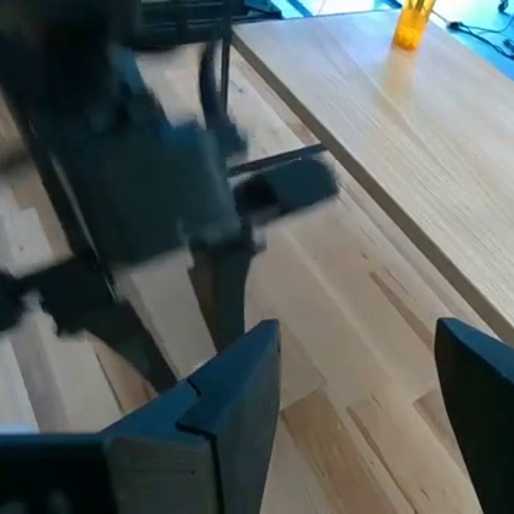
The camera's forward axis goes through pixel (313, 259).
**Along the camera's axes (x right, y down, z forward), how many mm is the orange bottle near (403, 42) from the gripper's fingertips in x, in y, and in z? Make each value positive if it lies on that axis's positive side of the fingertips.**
(55, -195, 268)

